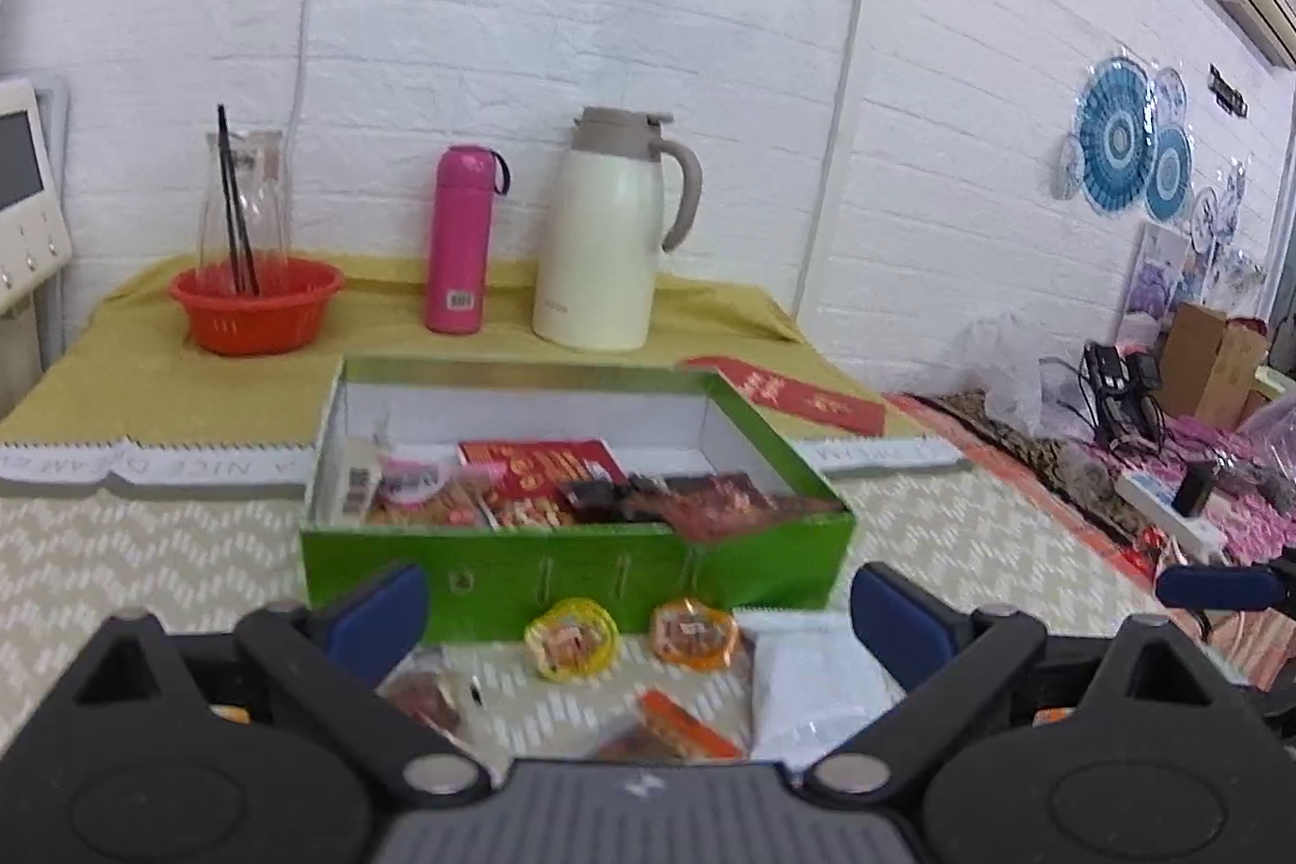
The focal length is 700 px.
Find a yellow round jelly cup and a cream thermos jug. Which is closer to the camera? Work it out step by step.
Yellow round jelly cup: pixel (573, 637), depth ≈ 32.0 cm
Cream thermos jug: pixel (606, 235), depth ≈ 71.6 cm
Depths: 32.0 < 71.6
Closer to the camera: yellow round jelly cup
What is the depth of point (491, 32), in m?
0.690
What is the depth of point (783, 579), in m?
0.368
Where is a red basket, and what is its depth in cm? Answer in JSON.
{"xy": [257, 305], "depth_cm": 54.6}
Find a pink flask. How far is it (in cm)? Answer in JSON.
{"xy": [461, 239], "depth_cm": 70.3}
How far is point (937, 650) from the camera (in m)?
0.101
